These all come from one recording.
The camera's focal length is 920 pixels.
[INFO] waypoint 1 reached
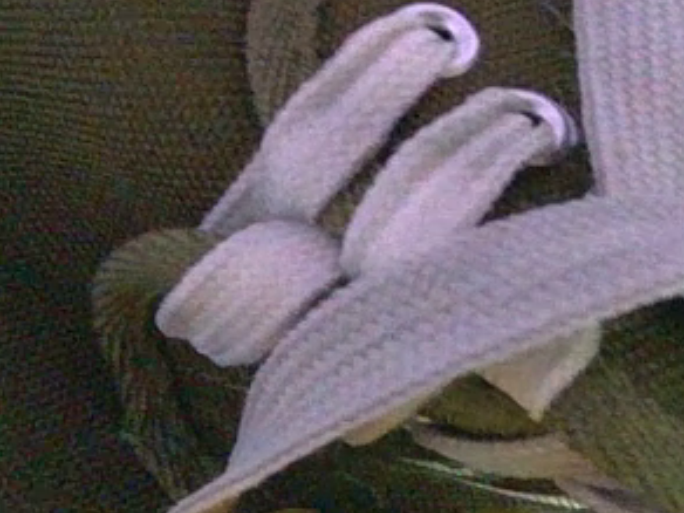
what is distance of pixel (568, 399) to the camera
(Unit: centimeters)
6.0 centimetres
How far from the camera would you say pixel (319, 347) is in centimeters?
6.8 centimetres
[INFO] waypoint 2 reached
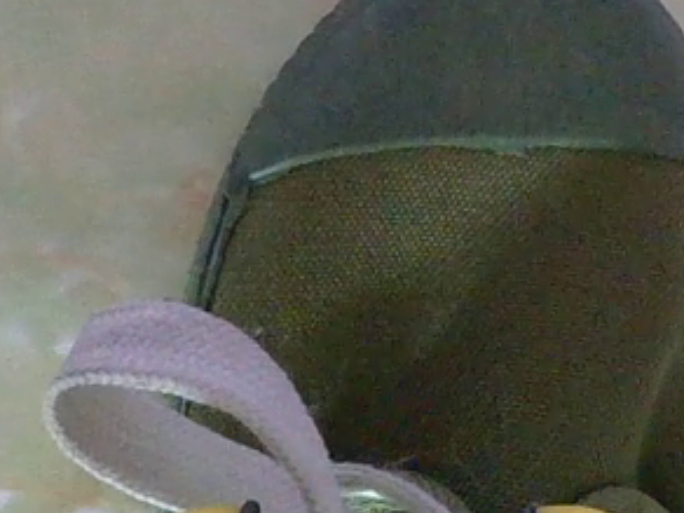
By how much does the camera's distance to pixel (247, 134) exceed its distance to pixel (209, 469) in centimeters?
2.0 centimetres
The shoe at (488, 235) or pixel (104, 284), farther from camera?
Pixel (104, 284)
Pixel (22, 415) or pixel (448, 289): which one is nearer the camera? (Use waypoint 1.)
Pixel (448, 289)
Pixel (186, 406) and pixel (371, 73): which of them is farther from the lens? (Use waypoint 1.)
Pixel (186, 406)
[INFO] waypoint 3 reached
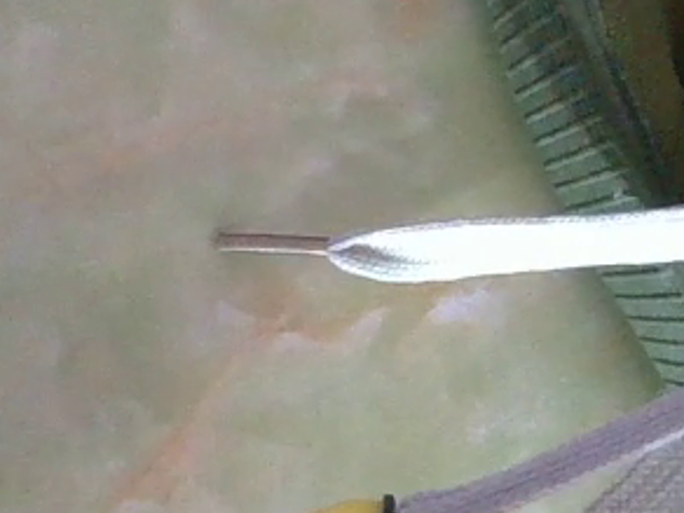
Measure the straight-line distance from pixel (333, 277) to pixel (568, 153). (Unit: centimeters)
4.5 centimetres
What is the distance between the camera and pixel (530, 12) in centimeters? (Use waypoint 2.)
14.7 centimetres
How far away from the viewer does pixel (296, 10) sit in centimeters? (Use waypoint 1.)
7.9 centimetres
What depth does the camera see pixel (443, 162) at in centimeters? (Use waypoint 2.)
14.4 centimetres
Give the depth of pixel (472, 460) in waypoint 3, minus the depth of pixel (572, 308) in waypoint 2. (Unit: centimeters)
2.2 centimetres
